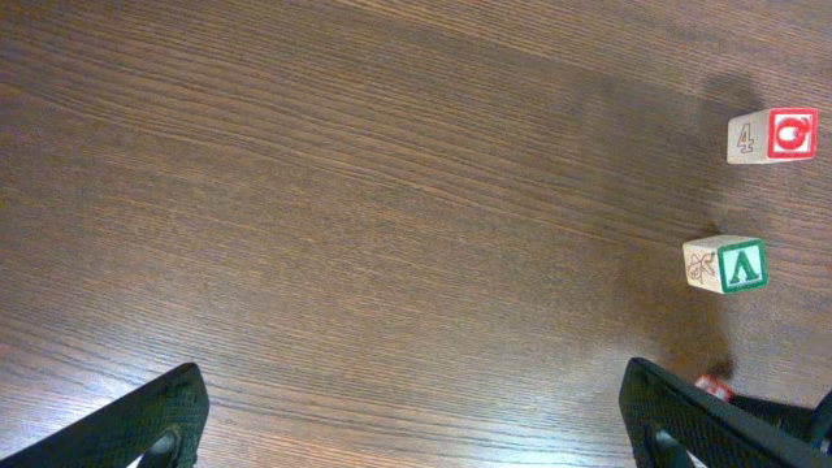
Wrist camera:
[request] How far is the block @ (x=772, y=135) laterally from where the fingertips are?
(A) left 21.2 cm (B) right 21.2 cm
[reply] B
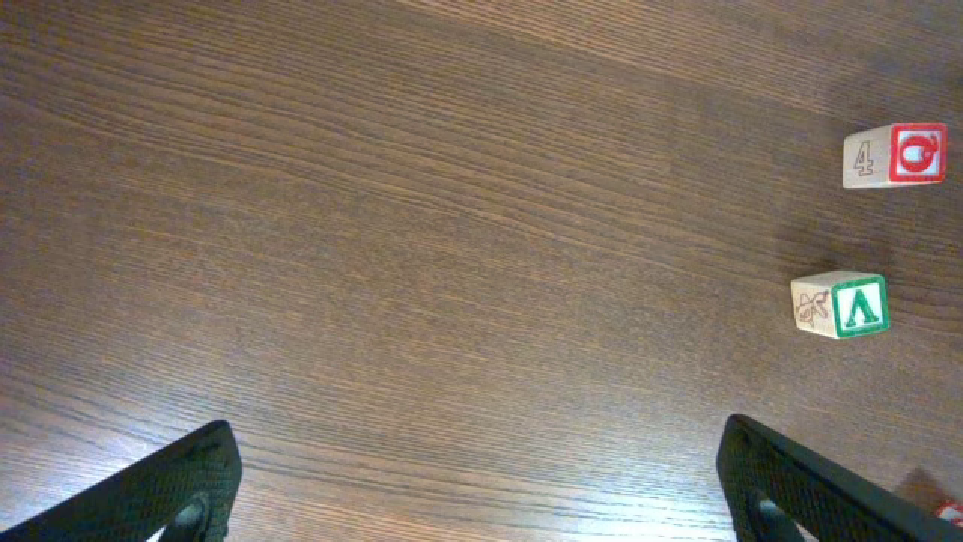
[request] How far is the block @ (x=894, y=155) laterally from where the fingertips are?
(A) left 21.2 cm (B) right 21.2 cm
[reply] B
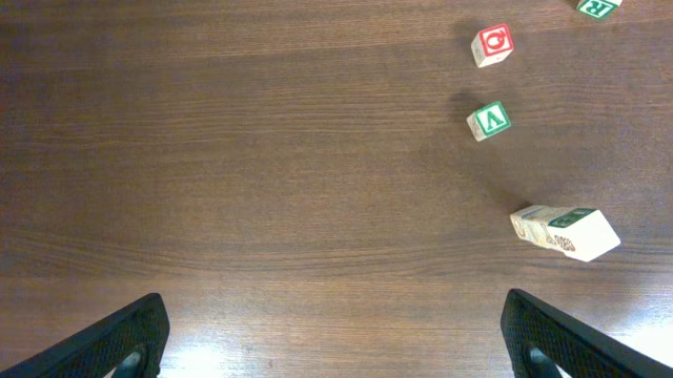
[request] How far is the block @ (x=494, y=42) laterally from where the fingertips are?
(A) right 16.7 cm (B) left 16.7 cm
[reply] A
